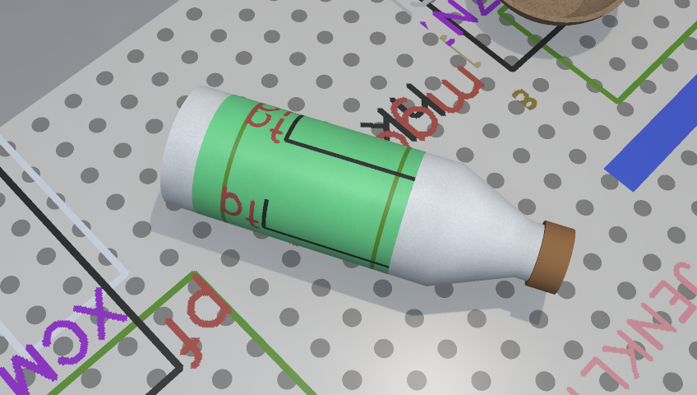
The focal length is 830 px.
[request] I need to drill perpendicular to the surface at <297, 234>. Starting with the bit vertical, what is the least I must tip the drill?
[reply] 79 degrees
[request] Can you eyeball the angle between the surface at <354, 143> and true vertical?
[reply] 65 degrees
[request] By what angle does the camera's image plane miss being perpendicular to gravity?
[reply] 26 degrees
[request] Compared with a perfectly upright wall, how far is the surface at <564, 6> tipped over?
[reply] 90 degrees
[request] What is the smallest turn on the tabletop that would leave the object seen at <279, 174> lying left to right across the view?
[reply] 18 degrees
